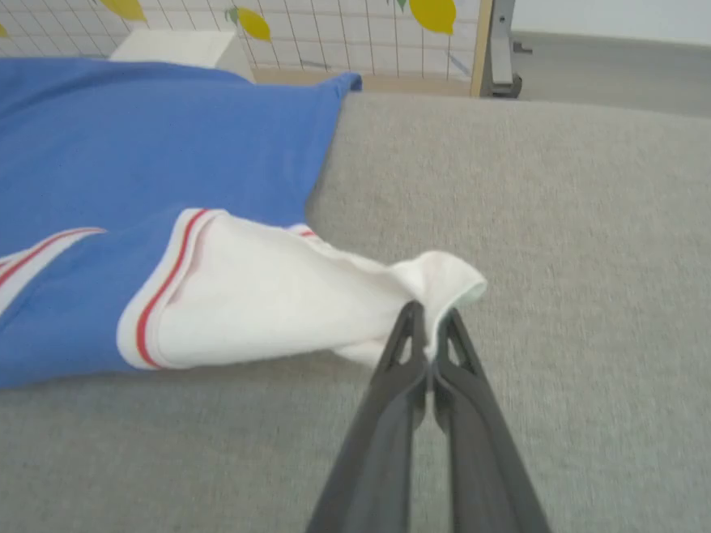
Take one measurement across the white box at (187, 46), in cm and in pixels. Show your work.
Real size ≈ 23.6 cm
Edge pixels: (126, 38), (245, 55)
Size in the image = sqrt((245 - 126)^2 + (55 - 38)^2) = 120 px
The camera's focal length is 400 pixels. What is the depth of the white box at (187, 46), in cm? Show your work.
Depth = focal length * real size / size in the image = 400 * 23.6 / 120 = 78.7 cm
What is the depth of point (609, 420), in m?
0.18
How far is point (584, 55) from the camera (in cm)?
91.1
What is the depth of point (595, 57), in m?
0.91
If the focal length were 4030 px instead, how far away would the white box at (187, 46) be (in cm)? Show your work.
Depth = focal length * real size / size in the image = 4030 * 23.6 / 120 = 792.6 cm
